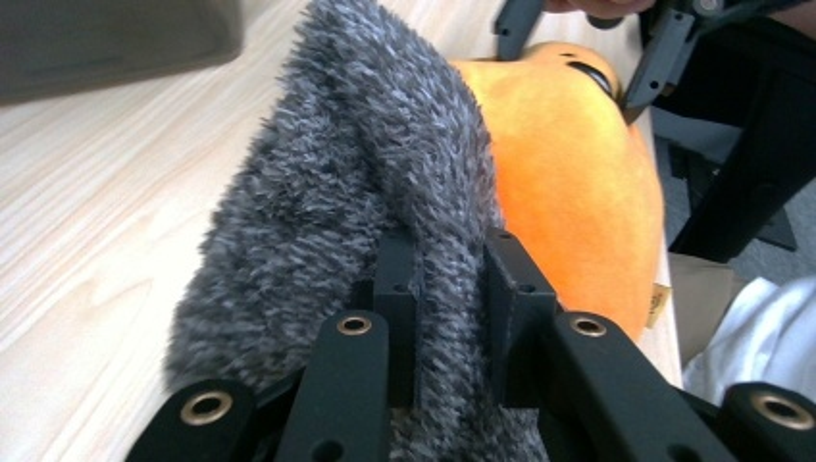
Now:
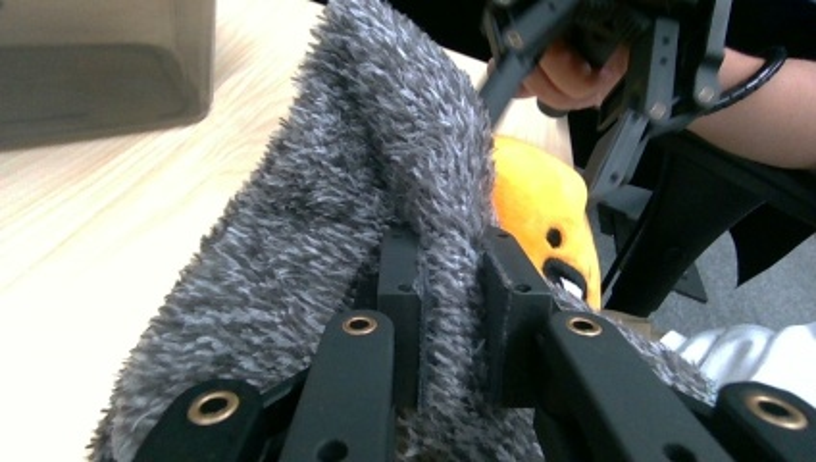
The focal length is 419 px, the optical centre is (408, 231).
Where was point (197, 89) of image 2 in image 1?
[228, 26]
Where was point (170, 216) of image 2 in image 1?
[206, 157]
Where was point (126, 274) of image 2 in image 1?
[165, 215]
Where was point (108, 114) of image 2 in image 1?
[142, 54]
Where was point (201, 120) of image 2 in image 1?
[234, 58]
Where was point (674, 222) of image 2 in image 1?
[767, 155]
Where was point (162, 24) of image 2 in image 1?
out of view
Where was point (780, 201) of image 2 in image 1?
out of view
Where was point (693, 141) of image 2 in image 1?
[804, 52]
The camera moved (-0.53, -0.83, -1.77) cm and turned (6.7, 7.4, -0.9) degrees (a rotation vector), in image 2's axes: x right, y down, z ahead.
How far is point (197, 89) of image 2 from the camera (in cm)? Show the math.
Same point in image 1: (228, 26)
Lens distortion: small
Corrected for the turn = (228, 26) rotated by (-6.7, -7.4, 0.9) degrees = (174, 70)
Parallax in x = 174 - 197 = -23 px
Pixels from centre = 174 - 408 = -234 px
Depth = (focal length × move right - pixels from centre × move ahead) / parallax = (419 × (-0.53) - (-234) × (-1.77)) / (-23) = (-222.07 - 414.18) / (-23) = -636.25 / (-23) = 27.7 cm
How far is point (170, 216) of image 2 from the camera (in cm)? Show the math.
Same point in image 1: (206, 157)
Lens distortion: small
Corrected for the turn = (206, 157) rotated by (-6.7, -7.4, 0.9) degrees = (139, 199)
Parallax in x = 139 - 170 = -31 px
Pixels from centre = 139 - 408 = -269 px
Depth = (focal length × move right - pixels from centre × move ahead) / parallax = (419 × (-0.53) - (-269) × (-1.77)) / (-31) = (-222.07 - 476.13) / (-31) = -698.2 / (-31) = 22.5 cm
